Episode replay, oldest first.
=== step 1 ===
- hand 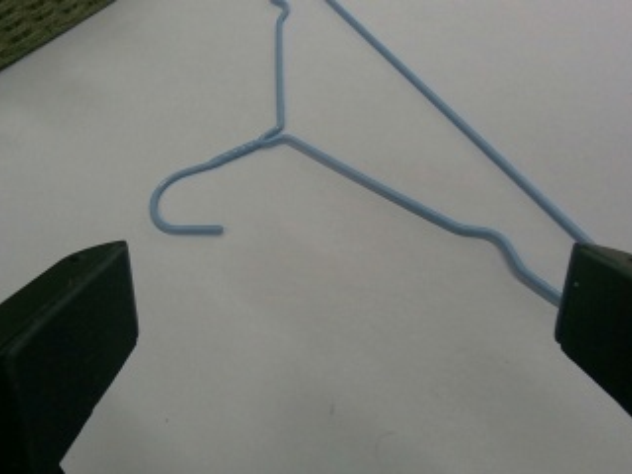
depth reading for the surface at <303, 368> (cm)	20.7
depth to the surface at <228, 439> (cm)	19.3
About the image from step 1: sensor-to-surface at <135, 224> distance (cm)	26.4
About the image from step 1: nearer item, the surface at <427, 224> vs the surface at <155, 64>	surface at <427, 224>
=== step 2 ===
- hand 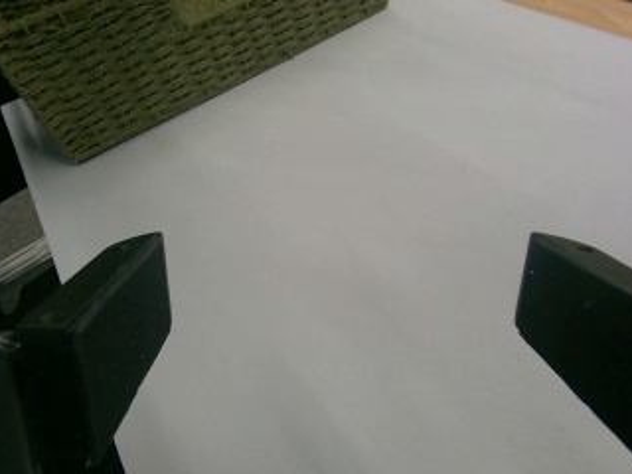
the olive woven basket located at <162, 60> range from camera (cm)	37.6
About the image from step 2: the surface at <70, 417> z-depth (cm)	6.4
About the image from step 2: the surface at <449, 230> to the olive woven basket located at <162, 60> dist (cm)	28.6
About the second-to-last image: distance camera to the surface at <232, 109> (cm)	30.9
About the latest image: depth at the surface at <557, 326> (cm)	8.9
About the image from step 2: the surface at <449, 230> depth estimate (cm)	28.5
